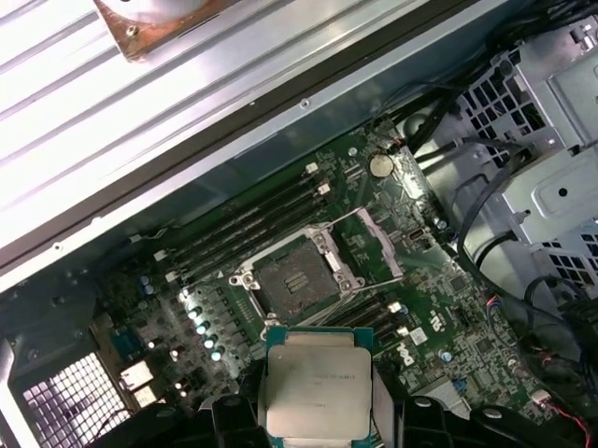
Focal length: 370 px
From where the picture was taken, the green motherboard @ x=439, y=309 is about 32cm away.
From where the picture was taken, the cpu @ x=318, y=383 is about 15cm away.
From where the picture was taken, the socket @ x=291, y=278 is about 32cm away.
